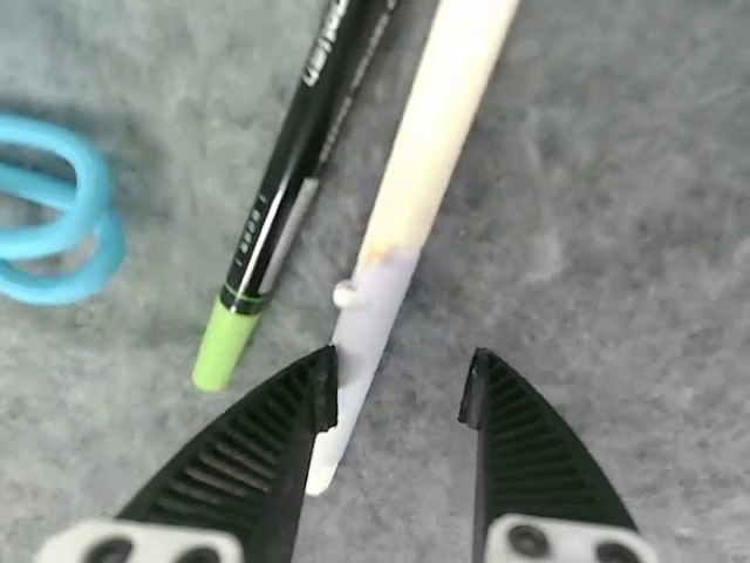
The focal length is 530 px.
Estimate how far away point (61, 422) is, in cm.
15.0
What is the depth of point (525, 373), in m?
0.130
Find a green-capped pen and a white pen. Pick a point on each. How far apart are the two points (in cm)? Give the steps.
Green-capped pen: at (293, 188), depth ~ 10.2 cm
White pen: at (424, 163), depth ~ 9.8 cm
Gap in the image plane ~ 2.5 cm
Depth gap = 10.2 - 9.8 = 0.4 cm
Straight-line distance = sqrt(gap in the image plane**2 + depth gap**2) = sqrt(2.5**2 + 0.4**2) = 2.5 cm
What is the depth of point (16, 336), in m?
0.136
